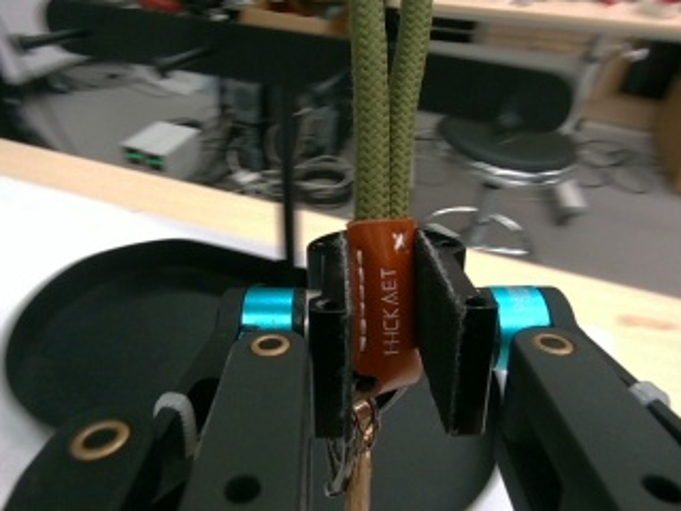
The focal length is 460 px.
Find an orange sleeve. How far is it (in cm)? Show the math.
Pixel: (384, 309)
Edges: (379, 219), (388, 391)
Span in the image = √((388 − 379)² + (391 − 219)²) = 172 px
Physical span ≈ 3.5 cm
Distance = focal length × physical span ÷ span in the image = 460 × 3.5 ÷ 172 = 9.4 cm
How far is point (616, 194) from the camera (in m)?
1.901
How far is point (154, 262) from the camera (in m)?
0.348
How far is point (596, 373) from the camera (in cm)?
6.1
